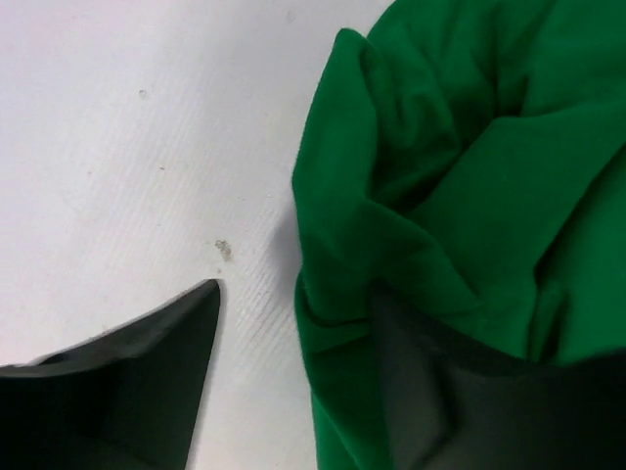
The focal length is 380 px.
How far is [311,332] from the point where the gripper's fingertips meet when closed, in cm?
2.0

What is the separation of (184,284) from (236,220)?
0.150 ft

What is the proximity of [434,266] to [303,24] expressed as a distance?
0.408 feet

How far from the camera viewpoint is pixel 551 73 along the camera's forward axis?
11.9 cm

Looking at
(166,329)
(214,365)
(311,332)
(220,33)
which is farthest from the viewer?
(214,365)

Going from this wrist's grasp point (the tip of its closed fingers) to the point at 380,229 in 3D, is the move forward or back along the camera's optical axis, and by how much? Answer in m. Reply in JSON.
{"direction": "back", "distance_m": 0.021}

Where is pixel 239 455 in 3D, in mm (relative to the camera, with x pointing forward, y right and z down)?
(214, -40, 121)

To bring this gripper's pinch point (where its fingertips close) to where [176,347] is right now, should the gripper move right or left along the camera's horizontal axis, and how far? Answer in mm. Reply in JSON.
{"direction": "left", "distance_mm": 27}

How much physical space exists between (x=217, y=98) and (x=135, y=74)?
46 millimetres

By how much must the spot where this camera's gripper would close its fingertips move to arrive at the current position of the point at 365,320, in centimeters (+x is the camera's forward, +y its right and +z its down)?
(-0.1, 2.7, 1.4)

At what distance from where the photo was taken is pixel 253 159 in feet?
0.613

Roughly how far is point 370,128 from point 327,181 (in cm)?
2.4

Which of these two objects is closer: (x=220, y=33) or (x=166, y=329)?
(x=166, y=329)

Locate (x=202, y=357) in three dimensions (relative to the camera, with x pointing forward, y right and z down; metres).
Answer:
(0.116, -0.032, 0.035)

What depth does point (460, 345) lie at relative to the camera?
3.16 inches

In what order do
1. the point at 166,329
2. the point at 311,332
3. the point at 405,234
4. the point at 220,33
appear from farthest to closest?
the point at 220,33
the point at 311,332
the point at 405,234
the point at 166,329

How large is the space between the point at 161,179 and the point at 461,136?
0.475ft

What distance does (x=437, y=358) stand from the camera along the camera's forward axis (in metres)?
0.070

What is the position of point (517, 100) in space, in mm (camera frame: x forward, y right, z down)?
(135, 74, -50)

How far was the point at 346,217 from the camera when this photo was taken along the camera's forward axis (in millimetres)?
128

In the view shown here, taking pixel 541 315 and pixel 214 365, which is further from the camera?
pixel 214 365

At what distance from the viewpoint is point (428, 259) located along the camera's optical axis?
13.1 cm

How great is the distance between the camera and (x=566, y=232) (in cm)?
13.5

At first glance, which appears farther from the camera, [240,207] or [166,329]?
[240,207]

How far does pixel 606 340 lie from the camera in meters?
0.130

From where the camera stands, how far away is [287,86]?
17.9 centimetres
